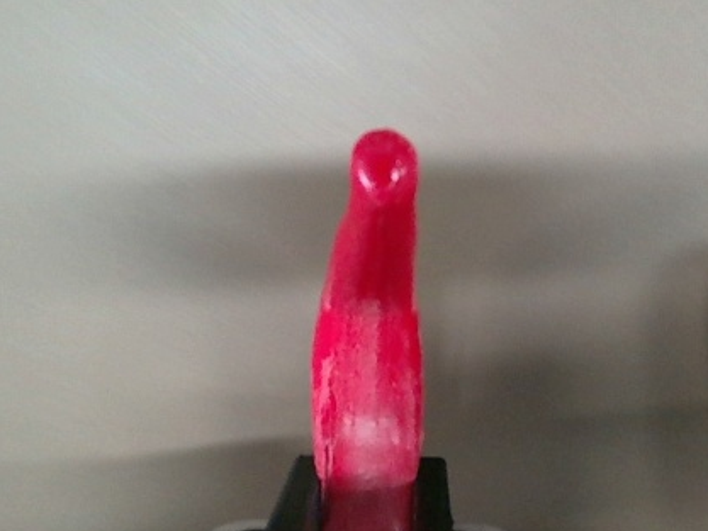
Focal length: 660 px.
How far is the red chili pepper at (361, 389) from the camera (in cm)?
13.4
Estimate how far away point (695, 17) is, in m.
0.161
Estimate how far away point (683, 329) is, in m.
0.175
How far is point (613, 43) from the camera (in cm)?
16.1
